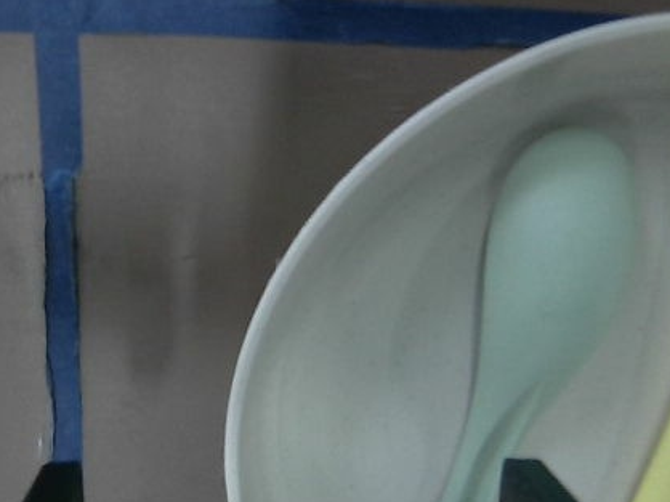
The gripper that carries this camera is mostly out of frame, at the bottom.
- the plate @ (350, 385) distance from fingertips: 52 mm.
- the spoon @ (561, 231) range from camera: 177 mm.
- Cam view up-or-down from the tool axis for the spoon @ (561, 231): Up.
